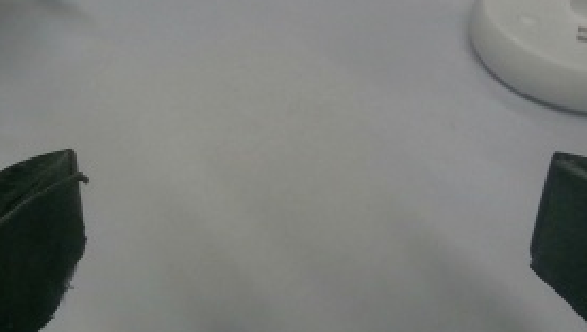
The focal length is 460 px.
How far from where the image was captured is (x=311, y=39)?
0.970 feet

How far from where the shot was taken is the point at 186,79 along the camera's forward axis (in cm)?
27.2

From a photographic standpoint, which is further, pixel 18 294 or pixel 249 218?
pixel 249 218

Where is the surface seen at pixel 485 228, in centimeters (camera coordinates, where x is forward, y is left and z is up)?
(20.7, -8.2, -2.7)

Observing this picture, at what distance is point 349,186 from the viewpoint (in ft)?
0.728

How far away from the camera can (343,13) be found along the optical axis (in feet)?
1.029

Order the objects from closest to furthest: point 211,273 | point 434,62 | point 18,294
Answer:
point 18,294, point 211,273, point 434,62

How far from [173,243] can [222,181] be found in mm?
39

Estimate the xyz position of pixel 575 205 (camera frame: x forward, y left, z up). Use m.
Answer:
(0.081, -0.047, -0.006)

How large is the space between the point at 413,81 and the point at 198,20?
15.0cm

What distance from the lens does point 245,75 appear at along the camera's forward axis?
273 millimetres

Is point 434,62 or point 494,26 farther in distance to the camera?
point 434,62

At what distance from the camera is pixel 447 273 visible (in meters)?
0.194

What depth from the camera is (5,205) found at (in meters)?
0.065

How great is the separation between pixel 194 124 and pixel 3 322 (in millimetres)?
192

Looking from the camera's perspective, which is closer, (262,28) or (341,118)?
(341,118)

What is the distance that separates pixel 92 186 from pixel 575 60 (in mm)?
245

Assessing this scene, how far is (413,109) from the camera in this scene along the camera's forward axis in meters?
0.254

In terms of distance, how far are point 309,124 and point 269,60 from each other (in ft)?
0.198

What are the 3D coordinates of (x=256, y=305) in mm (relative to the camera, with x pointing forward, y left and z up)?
(185, 15, -55)

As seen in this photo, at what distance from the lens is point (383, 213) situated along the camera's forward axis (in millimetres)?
212

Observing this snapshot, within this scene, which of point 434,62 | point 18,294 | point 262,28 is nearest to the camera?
point 18,294

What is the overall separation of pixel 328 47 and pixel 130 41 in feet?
0.430
